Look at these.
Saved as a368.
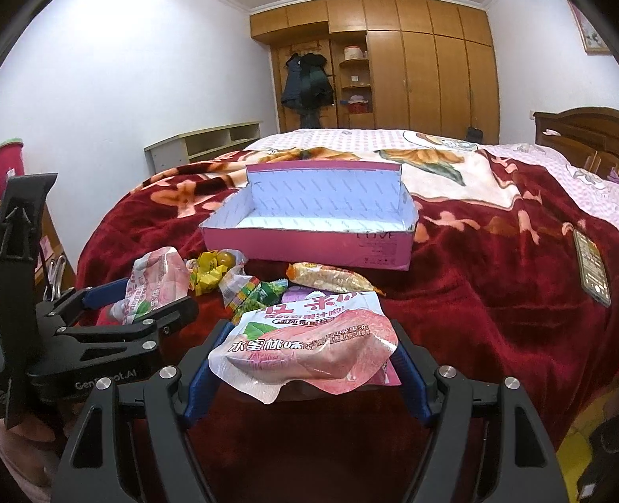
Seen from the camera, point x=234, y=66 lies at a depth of 81.7 in.
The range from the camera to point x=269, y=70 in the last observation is 109.3 in.
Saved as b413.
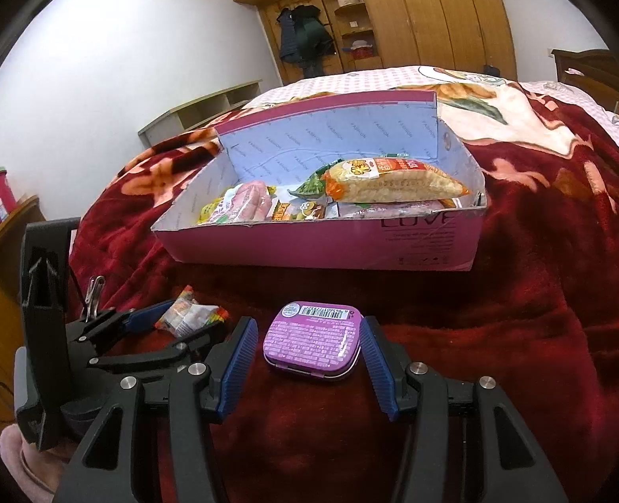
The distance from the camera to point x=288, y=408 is 4.5 in.
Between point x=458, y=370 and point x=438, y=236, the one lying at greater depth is point x=438, y=236.
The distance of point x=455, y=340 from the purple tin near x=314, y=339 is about 3.3 in.
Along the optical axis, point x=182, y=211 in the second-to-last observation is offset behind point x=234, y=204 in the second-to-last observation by 3.8 in.
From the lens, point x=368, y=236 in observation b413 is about 5.5 in away.
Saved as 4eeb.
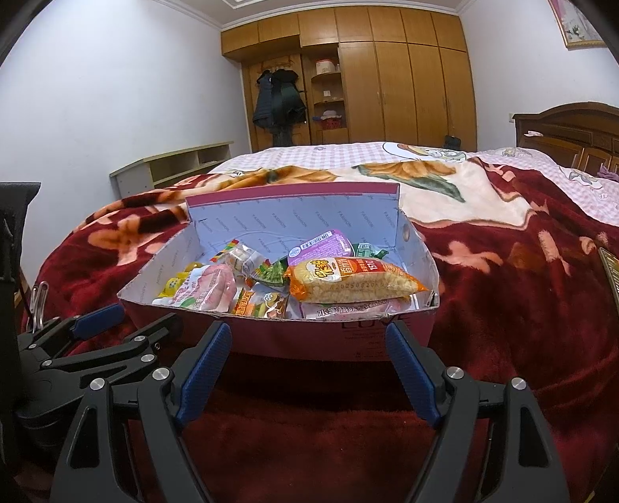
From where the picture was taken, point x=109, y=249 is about 13.2 in away.
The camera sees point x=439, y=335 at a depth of 6.7 in.
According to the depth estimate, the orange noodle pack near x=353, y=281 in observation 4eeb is 6.4 in from the camera.
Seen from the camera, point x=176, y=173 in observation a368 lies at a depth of 22.0 in.
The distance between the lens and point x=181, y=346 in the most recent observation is 7.4 in.
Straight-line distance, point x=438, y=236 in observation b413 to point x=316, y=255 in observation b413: 3.1 in.
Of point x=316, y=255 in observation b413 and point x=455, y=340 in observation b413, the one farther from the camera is point x=316, y=255 in observation b413.
